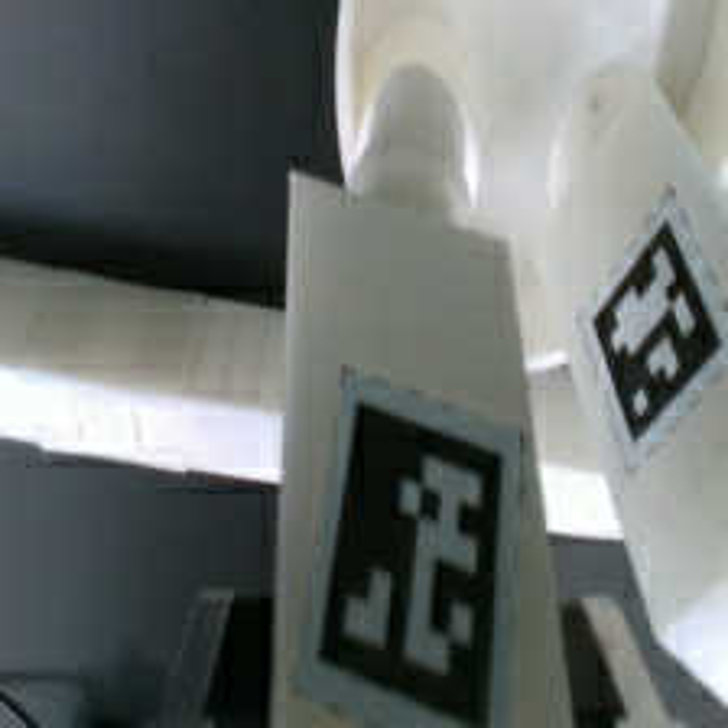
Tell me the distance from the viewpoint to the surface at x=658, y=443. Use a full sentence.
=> Looking through the camera, the surface at x=658, y=443 is about 0.102 m away.
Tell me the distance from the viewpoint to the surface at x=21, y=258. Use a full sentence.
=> Looking through the camera, the surface at x=21, y=258 is about 0.184 m away.
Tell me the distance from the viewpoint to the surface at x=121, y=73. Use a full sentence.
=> Looking through the camera, the surface at x=121, y=73 is about 0.156 m away.
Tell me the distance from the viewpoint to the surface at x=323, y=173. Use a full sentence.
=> Looking through the camera, the surface at x=323, y=173 is about 0.167 m away.
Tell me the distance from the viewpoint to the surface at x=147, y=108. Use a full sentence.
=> Looking through the camera, the surface at x=147, y=108 is about 0.160 m away.
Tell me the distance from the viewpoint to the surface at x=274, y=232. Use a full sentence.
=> Looking through the camera, the surface at x=274, y=232 is about 0.176 m away.
